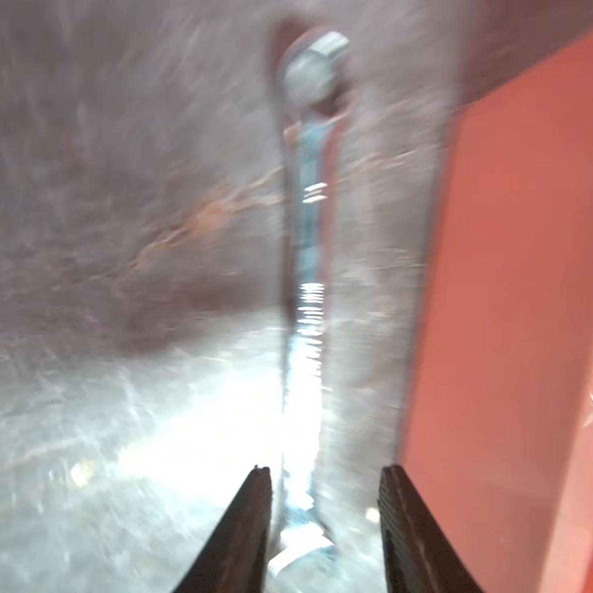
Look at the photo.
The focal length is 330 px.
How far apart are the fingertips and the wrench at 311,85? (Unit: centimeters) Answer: 13.0
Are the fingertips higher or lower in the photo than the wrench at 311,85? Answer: lower
